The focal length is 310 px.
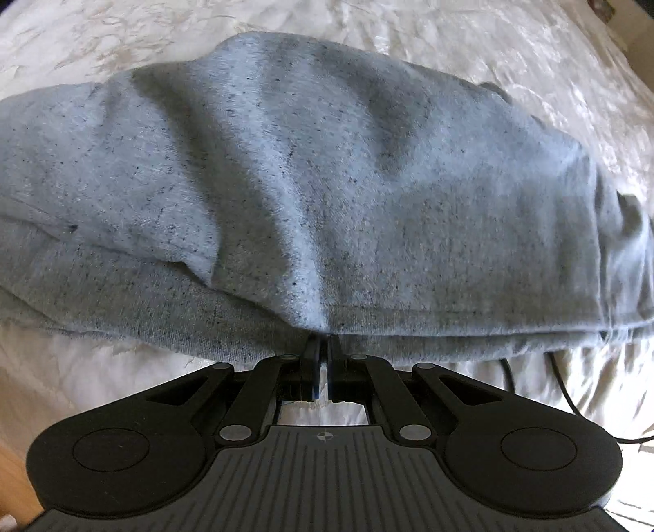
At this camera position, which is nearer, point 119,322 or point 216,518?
point 216,518

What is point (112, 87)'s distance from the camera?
122 millimetres

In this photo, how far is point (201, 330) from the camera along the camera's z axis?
0.416 feet

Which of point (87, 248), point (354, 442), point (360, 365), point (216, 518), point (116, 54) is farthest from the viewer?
point (116, 54)

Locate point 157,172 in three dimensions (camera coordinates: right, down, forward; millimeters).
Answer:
(-79, -49, 123)

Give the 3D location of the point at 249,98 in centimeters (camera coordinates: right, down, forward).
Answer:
(-3.8, -8.8, 13.0)

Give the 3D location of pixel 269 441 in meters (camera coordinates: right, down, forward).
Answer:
(-0.011, 0.034, 0.056)

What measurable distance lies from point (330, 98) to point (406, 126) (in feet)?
0.140

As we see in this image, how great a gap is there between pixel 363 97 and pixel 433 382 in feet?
0.462

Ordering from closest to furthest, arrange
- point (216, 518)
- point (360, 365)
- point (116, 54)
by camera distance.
point (216, 518), point (360, 365), point (116, 54)

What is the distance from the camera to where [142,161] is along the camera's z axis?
0.121 m

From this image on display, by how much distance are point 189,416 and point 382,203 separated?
0.121m

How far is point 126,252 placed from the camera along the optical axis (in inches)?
4.93

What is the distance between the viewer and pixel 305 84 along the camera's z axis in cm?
13.8

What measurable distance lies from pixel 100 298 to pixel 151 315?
31 mm

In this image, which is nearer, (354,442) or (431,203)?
(354,442)

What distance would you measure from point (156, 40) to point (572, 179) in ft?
1.174

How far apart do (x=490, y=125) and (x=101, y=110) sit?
0.236 metres

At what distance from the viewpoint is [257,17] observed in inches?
7.21

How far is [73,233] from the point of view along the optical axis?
0.391ft

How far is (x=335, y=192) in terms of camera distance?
5.43 inches

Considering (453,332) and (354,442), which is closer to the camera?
(354,442)

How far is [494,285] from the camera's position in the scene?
14.7 centimetres
